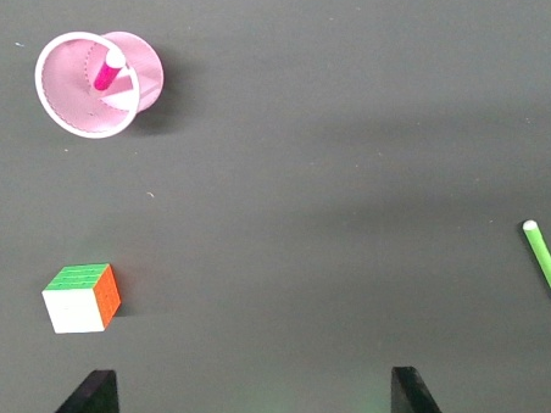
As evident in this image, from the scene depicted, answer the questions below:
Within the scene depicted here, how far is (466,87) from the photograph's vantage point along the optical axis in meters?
0.492

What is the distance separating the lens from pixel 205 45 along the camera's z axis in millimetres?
488

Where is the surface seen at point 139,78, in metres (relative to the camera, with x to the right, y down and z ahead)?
(-0.122, -0.115, 0.429)

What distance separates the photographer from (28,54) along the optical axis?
0.499m

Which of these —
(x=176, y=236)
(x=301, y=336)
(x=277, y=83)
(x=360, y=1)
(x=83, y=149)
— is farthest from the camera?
(x=301, y=336)

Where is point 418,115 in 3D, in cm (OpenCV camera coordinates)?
(15.3, -9.8, 50.5)

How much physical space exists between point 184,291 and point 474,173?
1.241 ft

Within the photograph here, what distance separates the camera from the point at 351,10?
0.469 metres

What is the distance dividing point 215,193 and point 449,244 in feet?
0.936

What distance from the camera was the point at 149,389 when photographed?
2.193ft

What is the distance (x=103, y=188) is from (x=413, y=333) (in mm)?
430

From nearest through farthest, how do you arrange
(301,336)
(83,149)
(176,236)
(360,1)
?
(360,1) < (83,149) < (176,236) < (301,336)

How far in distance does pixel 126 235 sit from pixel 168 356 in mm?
186

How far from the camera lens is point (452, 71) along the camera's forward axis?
1.595 ft

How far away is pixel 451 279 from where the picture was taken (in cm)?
58.0

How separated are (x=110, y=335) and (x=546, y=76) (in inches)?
24.01

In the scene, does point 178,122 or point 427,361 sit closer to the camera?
point 178,122

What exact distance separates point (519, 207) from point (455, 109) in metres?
0.145

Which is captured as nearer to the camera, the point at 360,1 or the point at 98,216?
the point at 360,1

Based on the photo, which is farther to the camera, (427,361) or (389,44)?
(427,361)

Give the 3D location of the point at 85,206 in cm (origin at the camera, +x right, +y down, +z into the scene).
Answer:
(-22.4, 0.0, 56.3)

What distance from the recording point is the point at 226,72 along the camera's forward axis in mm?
498

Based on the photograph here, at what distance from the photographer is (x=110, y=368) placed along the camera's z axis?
65.6 cm
